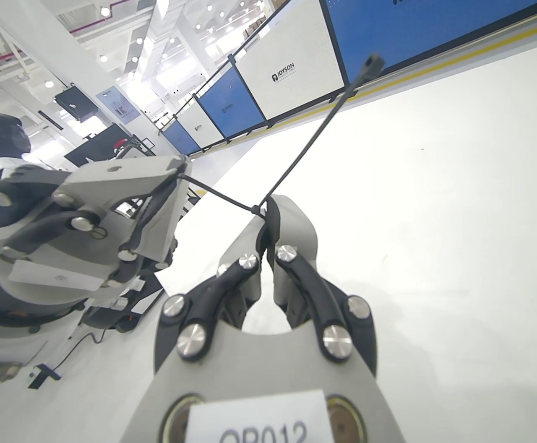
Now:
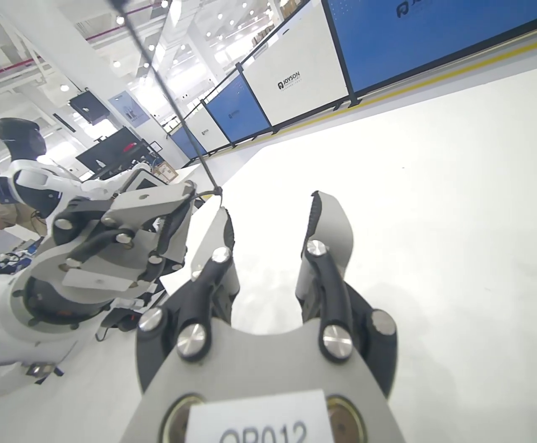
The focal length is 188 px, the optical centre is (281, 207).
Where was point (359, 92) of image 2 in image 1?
[355, 83]
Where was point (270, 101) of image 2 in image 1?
[264, 94]
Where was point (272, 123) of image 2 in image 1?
[267, 117]
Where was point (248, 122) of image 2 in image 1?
[242, 116]
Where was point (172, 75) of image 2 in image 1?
[162, 70]
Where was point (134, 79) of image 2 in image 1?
[122, 74]
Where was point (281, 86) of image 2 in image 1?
[275, 78]
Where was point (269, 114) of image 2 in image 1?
[264, 107]
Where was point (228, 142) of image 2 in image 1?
[222, 137]
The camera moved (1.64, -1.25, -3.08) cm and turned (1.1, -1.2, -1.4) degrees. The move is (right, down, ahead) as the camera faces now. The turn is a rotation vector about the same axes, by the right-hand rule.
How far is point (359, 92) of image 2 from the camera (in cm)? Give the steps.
Same point in image 1: (355, 83)
Lens distortion: small
With the camera's turn undone = (355, 83) rotated by (-1.1, 1.2, 1.4) degrees = (362, 89)
Disparity in x = 362 - 359 = 3 px, too small to triangulate
Estimated depth: about 196.0 cm
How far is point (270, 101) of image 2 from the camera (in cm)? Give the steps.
Same point in image 1: (264, 94)
Lens distortion: small
With the camera's turn undone = (264, 94) rotated by (-1.1, 1.2, 1.4) degrees = (271, 99)
Disparity in y = 99 - 101 = -2 px, too small to triangulate
Estimated depth: about 253.9 cm
